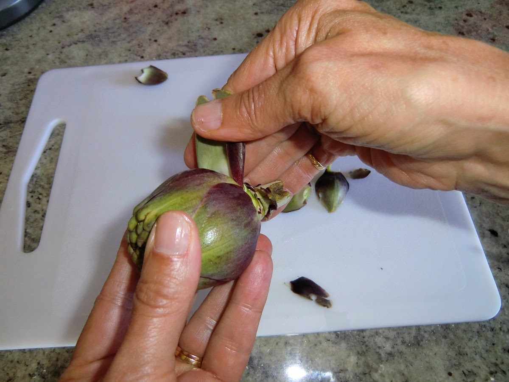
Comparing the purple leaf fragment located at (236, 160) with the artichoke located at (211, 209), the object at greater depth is the purple leaf fragment.
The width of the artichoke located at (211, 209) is 0.055m.
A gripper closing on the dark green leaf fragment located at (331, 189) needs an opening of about 0.023m.
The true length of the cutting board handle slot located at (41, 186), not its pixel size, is 0.100m.
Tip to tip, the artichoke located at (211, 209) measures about 0.081m.
